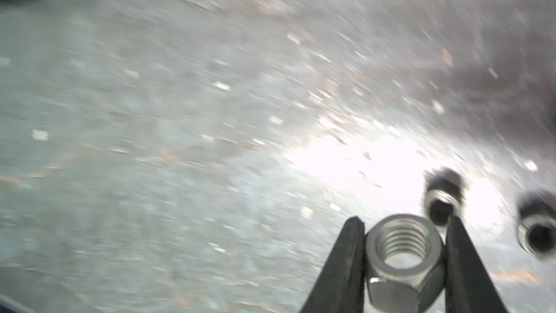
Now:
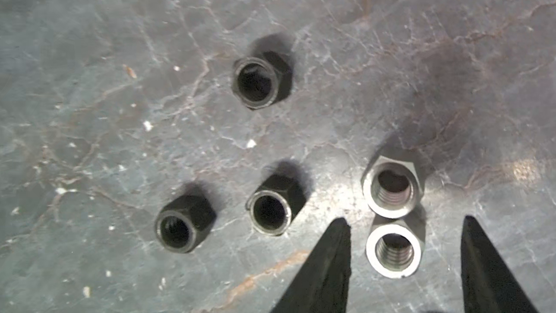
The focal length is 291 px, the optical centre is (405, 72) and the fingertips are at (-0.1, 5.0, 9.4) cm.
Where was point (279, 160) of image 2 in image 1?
[550, 190]
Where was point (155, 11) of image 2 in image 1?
[499, 17]
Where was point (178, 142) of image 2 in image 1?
[461, 134]
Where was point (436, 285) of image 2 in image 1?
out of view
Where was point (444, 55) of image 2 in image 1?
out of view
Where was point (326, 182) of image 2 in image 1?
out of view
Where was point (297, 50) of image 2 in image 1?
out of view
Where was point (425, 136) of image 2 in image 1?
out of view
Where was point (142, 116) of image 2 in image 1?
[438, 99]
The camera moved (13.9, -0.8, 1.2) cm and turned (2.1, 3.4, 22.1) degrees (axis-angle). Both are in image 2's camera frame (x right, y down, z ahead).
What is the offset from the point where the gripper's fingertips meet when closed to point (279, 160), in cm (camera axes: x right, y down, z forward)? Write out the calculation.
Same point in image 1: (550, 190)
Lens distortion: small
Corrected for the turn = (550, 190) rotated by (-2.1, -3.4, -22.1) degrees = (566, 139)
Disparity in x = 566 − 279 = 287 px
Pixels from centre = 566 − 405 = 161 px
Depth = (focal length × move right − pixels from centre × move ahead) ÷ disparity = (291 × 13.9 − 161 × 1.2) ÷ 287 = (4044.9 − 193.2) ÷ 287 = 3851.7 ÷ 287 = 13.4 cm
Right of the camera ≈ -5.8 cm
Down from the camera ≈ 3.8 cm
From the fingertips = (right, down, depth) − fingertips = (-5.8, 3.8, 13.4) − (-0.1, 5.0, 9.4) = (-5.7, -1.2, 4.0) cm
Between the fingers? no
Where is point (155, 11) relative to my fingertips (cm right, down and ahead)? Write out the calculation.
Same point in image 1: (499, 17)
Lens distortion: small
Corrected for the turn = (499, 17) rotated by (-2.1, -3.4, -22.1) degrees = (455, 1)
Disparity in x = 455 − 155 = 300 px
Pixels from centre = 455 − 405 = 50 px
Depth = (focal length × move right − pixels from centre × move ahead) ÷ disparity = (291 × 13.9 − 50 × 1.2) ÷ 300 = (4044.9 − 60) ÷ 300 = 3984.9 ÷ 300 = 13.3 cm
Right of the camera ≈ -11.5 cm
Down from the camera ≈ -2.6 cm
From the fingertips = (right, down, depth) − fingertips = (-11.5, -2.6, 13.3) − (-0.1, 5.0, 9.4) = (-11.4, -7.6, 3.9) cm
Between the fingers? no
